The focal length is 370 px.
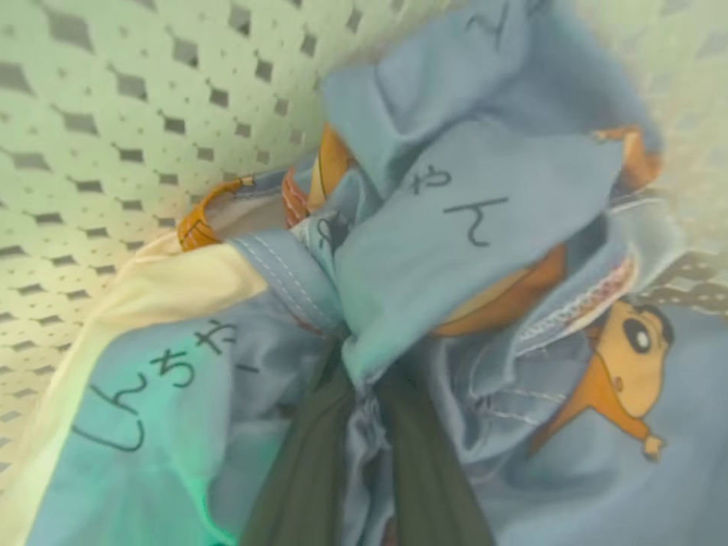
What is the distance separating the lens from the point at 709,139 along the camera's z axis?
0.145 meters

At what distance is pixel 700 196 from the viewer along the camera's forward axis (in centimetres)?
15.2

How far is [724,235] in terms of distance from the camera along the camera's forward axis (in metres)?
0.152

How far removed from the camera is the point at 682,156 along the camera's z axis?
149mm

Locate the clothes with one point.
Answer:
[469,228]

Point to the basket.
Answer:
(45,114)
